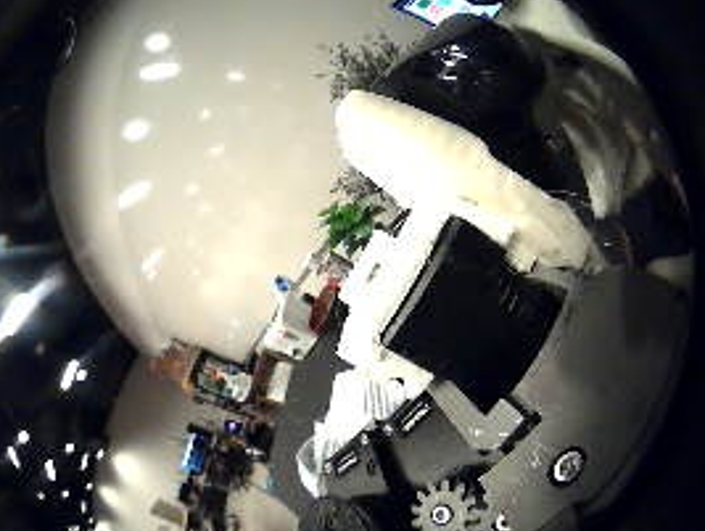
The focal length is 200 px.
Which is farther away in this picture, the spot at pixel 175,281 or the spot at pixel 207,178? Answer: The spot at pixel 175,281
Range to the spot at pixel 159,194? Answer: Roughly 69.3cm
Work out which of the spot at pixel 268,106 and the spot at pixel 217,283 is closer to the camera. Answer: The spot at pixel 268,106
Is the spot at pixel 217,122 nearer than 30cm to the camera or not? True or false? Answer: False
distance from camera to the spot at pixel 260,376? Answer: Roughly 134.1cm
Give the 3D distance separating the spot at pixel 175,281 and the spot at pixel 207,178. Answer: Roughly 91.4cm
